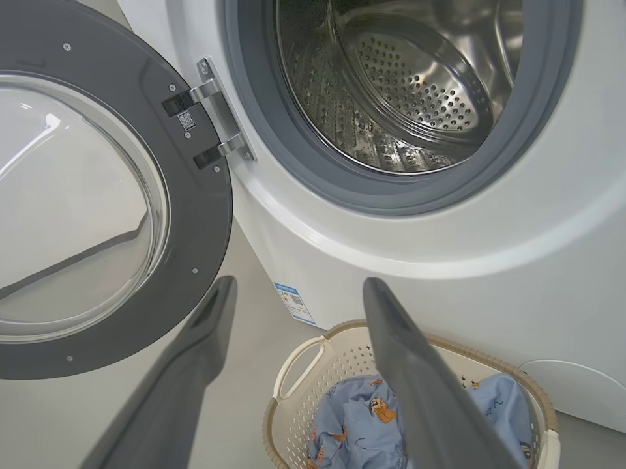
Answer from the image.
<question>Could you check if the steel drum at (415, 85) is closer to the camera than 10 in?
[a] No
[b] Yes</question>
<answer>a</answer>
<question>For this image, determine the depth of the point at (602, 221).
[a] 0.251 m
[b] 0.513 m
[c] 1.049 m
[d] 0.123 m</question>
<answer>a</answer>
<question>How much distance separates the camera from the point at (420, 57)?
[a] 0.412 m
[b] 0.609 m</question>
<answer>b</answer>
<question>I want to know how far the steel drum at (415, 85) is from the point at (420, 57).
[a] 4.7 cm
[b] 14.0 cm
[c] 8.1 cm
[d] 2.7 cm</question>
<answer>a</answer>
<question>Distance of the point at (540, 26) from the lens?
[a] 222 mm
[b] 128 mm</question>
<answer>a</answer>
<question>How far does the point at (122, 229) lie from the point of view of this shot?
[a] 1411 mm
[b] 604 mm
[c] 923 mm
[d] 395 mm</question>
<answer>d</answer>
